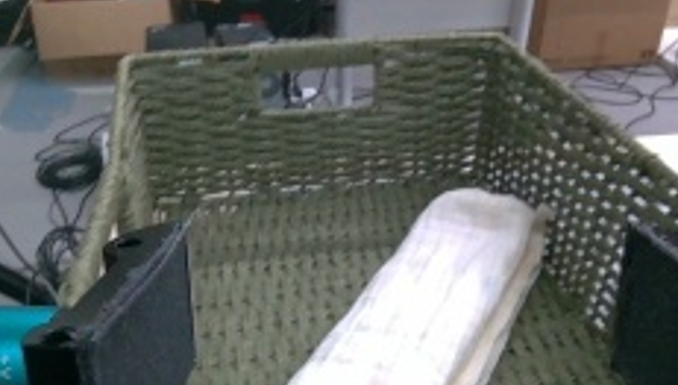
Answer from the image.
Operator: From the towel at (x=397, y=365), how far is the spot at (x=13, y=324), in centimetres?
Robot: roughly 24.2 cm
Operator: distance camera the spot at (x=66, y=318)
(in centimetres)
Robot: About 7.2 cm from the camera.
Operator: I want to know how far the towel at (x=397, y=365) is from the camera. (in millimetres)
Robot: The depth is 301 mm.
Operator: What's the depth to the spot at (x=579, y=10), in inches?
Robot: Its depth is about 95.5 in.
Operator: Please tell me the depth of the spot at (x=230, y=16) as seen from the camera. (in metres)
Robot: The camera is 2.797 m from the spot at (x=230, y=16).
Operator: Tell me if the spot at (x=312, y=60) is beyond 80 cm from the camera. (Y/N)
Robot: N
